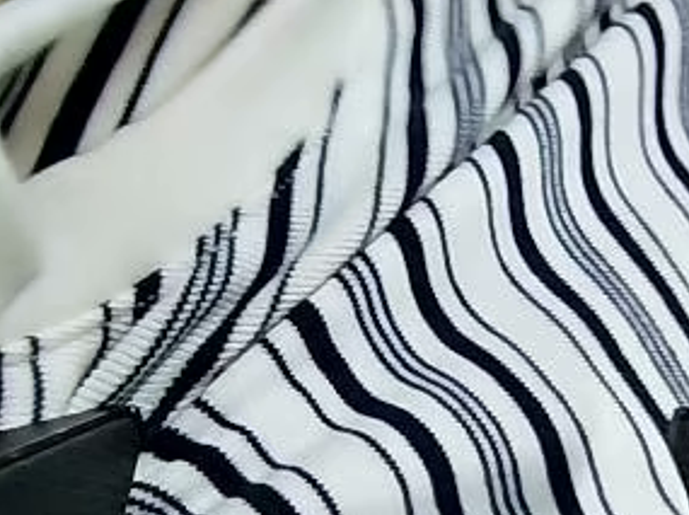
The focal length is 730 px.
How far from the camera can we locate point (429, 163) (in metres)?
0.141

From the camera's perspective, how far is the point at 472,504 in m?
0.114

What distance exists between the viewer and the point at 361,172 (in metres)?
0.136

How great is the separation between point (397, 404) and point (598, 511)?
0.128 ft

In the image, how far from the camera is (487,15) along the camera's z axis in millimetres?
153

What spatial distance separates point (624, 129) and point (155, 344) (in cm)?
10.4

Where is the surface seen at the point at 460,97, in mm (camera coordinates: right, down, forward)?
(23, -30, 147)

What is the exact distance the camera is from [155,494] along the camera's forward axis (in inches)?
4.19

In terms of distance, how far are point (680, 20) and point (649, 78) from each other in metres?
0.017

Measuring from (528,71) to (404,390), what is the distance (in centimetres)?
7.3

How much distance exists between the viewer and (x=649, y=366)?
135mm

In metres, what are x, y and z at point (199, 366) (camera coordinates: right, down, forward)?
(-0.023, 0.017, 0.116)

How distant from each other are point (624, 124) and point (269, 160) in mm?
76

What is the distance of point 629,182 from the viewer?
0.151 m

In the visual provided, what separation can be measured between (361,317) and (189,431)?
0.034 metres

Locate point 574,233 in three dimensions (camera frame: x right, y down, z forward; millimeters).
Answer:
(45, -5, 143)

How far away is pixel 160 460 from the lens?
10.9cm

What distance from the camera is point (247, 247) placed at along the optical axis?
12.5 centimetres
